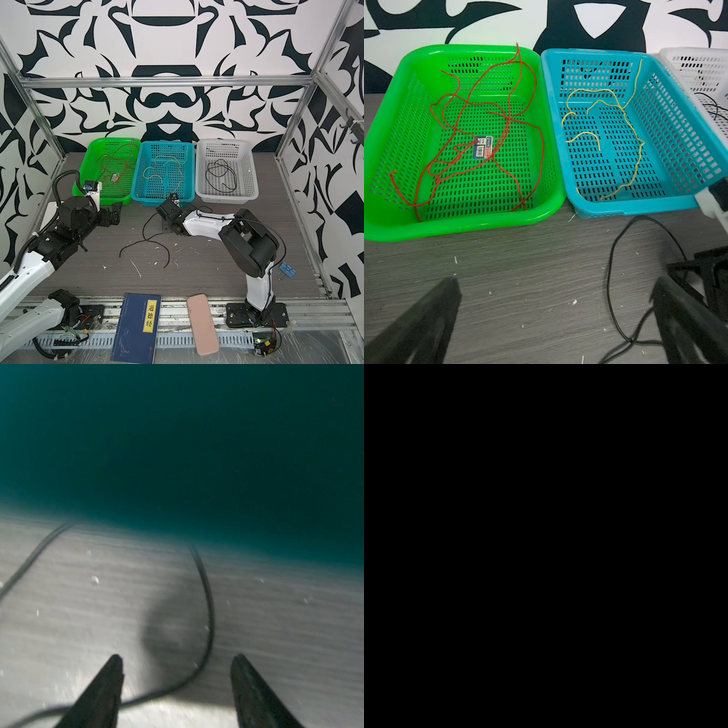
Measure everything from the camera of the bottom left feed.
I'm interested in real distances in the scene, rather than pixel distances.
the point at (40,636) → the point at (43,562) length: 3.9 cm
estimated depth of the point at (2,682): 11.5 cm
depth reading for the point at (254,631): 10.5 cm
